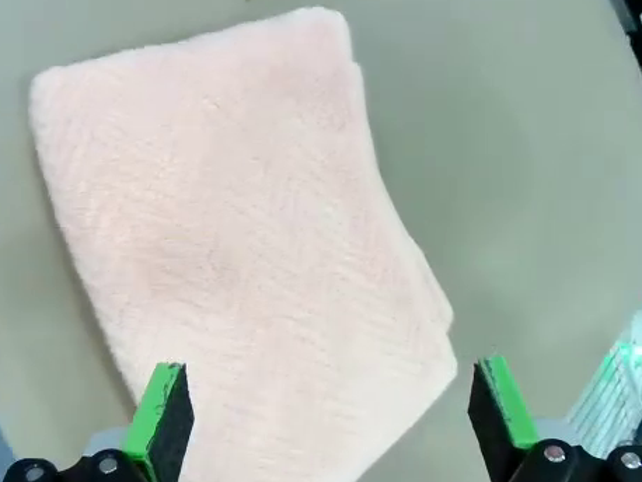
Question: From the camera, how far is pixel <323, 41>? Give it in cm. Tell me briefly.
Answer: The camera sees pixel <323, 41> at a depth of 35.8 centimetres.

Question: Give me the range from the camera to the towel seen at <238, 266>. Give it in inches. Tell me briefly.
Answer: The z-distance from the camera to the towel seen at <238, 266> is 11.8 inches.

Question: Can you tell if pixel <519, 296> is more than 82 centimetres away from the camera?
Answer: no

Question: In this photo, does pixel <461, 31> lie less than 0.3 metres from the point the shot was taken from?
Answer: no

